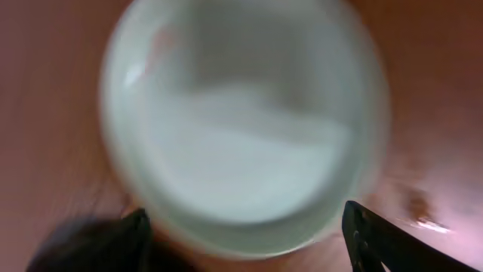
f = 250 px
1. Report the distance the blurred mint plate at (241, 120) lies ahead of the fingertips along the gripper's heading.
9.2 centimeters
2. how do i move the hand so it points straight at the blurred mint plate at (241, 120), left/right and up/down
right by 0.1 centimeters and up by 0.8 centimeters
